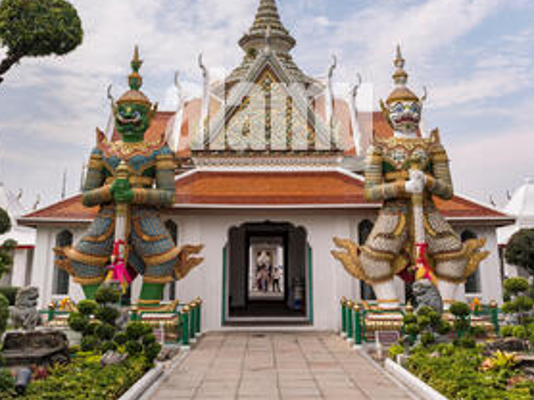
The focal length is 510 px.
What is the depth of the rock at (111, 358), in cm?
685.9
